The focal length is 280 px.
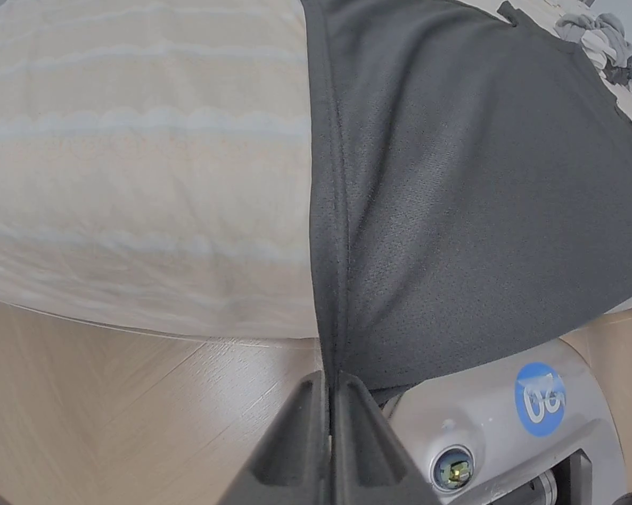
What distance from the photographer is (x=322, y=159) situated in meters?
0.141

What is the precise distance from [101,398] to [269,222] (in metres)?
0.541

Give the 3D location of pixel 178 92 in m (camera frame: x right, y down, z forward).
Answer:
(-0.083, -0.094, 0.140)

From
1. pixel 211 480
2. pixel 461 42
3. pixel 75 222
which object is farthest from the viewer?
pixel 211 480

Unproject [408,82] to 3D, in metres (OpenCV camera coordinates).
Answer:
(0.066, -0.123, 0.172)

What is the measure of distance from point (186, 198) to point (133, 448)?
1.723 ft

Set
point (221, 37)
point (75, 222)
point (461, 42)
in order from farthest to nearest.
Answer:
1. point (461, 42)
2. point (221, 37)
3. point (75, 222)

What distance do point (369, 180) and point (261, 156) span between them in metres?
0.058

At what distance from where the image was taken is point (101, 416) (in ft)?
1.287

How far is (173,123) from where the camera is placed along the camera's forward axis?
0.132 meters

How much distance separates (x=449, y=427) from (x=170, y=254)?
0.964 ft

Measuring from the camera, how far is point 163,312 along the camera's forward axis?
261mm

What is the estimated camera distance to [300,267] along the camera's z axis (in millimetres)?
167

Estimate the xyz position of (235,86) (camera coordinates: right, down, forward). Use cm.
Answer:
(-5.0, -10.0, 14.9)

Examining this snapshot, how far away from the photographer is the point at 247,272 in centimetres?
17.0

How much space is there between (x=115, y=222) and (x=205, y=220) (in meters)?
0.054

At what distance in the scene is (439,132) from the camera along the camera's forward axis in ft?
0.526

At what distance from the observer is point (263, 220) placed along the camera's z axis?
5.54 inches

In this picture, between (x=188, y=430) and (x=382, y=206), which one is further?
(x=188, y=430)

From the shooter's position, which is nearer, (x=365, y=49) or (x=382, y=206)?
(x=382, y=206)

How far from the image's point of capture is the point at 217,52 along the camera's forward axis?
161 millimetres

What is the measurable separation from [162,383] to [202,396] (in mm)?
78

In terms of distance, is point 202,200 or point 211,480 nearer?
point 202,200
